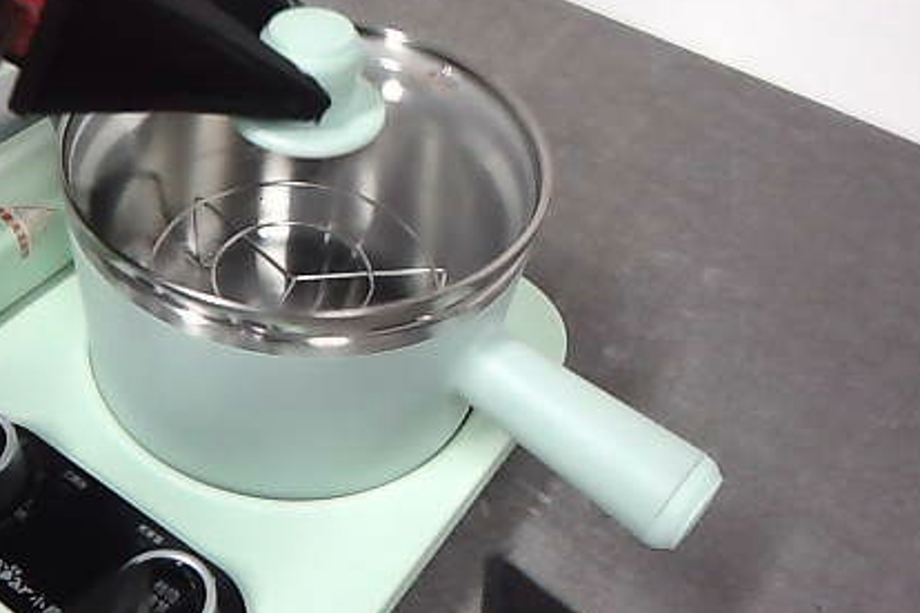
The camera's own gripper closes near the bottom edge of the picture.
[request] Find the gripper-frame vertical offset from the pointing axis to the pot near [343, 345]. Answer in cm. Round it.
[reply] Move 3 centimeters down.
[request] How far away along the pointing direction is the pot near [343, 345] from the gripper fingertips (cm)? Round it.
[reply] It's 16 centimeters.
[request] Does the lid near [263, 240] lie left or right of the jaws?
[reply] Left, that's it.
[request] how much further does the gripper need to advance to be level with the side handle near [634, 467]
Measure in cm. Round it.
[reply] Roughly 15 centimeters.
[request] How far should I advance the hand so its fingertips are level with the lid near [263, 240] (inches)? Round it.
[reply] About 10 inches.
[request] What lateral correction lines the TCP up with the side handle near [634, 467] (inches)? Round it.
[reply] About 4 inches right, I think.
